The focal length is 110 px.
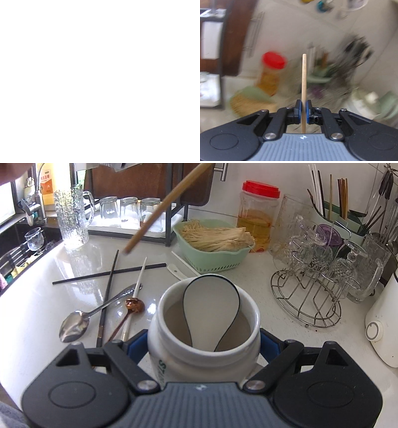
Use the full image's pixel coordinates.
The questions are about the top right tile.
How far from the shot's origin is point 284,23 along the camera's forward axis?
1.250 feet

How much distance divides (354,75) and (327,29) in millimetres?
579

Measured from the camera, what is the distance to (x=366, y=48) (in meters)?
0.477

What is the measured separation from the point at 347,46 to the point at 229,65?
20.92 inches

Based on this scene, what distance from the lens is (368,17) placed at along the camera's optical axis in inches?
19.74

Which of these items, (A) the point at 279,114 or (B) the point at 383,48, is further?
(B) the point at 383,48

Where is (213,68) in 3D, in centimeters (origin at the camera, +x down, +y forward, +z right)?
(-3.8, 29.2, -28.5)

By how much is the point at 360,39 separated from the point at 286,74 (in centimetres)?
41.8

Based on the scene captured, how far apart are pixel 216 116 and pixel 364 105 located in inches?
21.28

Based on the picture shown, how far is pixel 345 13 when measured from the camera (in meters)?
0.425

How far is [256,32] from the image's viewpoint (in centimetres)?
32.8

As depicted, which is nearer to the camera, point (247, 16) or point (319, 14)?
point (247, 16)

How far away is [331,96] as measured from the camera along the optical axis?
17.36 inches

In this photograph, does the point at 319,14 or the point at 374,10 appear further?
the point at 374,10

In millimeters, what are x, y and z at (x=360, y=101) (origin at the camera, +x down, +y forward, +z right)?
(87, 404, 247)

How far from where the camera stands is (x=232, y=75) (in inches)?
13.41

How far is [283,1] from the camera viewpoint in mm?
317
